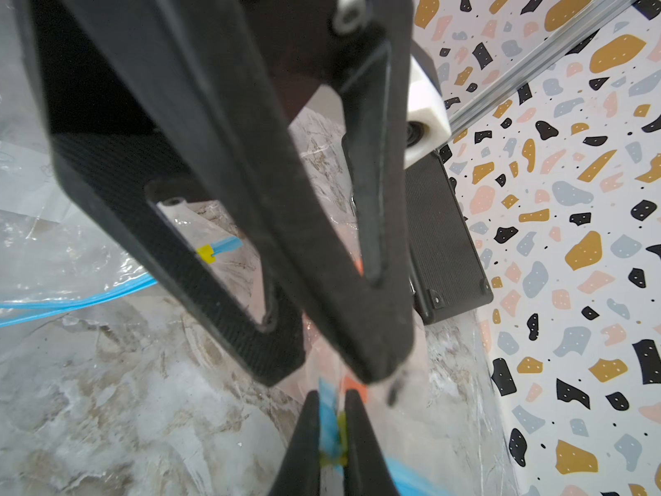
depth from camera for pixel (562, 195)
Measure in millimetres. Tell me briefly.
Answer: In this image, the depth of pixel (562, 195) is roughly 491mm.
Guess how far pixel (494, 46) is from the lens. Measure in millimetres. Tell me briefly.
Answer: Measured from the camera, pixel (494, 46) is 548mm away.
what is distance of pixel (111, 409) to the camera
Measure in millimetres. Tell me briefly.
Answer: The z-distance from the camera to pixel (111, 409) is 192mm.
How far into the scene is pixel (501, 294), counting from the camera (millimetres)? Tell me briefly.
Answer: The camera's distance to pixel (501, 294) comes out to 539mm.
